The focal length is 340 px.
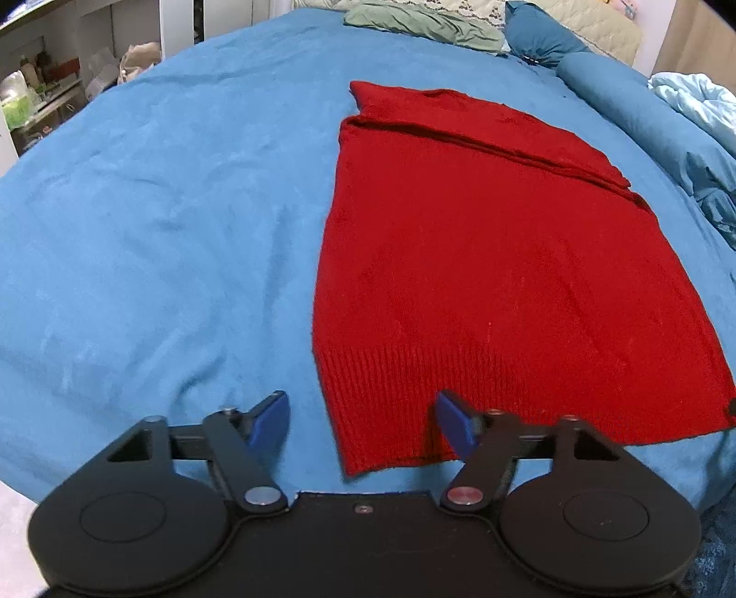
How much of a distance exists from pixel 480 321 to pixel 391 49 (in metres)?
0.837

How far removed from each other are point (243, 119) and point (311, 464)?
0.359 metres

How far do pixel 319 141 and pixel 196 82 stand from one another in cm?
29.7

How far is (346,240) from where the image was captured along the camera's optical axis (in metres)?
0.229

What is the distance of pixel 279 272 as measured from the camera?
206 mm

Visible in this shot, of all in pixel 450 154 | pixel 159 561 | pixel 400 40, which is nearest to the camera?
pixel 159 561

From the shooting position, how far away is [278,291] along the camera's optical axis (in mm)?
198

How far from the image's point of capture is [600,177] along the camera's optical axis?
14.66 inches

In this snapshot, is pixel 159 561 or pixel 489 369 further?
pixel 489 369

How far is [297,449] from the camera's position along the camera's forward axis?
153mm

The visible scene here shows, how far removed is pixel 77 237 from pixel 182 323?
14.0cm

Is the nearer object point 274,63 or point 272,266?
point 272,266

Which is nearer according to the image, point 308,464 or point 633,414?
point 308,464

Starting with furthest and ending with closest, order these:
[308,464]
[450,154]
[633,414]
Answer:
[450,154] > [633,414] > [308,464]

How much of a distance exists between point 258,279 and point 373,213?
103mm

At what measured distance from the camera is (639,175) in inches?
18.10

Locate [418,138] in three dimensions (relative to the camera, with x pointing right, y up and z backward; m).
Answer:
(0.060, 0.199, -0.336)

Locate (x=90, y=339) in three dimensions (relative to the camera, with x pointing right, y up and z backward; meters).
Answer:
(-0.157, -0.012, -0.149)

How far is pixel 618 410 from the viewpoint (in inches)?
7.02

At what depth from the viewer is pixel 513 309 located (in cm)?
21.3

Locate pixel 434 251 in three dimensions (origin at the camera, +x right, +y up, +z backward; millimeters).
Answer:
(50, 47, -234)

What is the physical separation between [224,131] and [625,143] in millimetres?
856

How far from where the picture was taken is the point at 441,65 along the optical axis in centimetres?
63.4
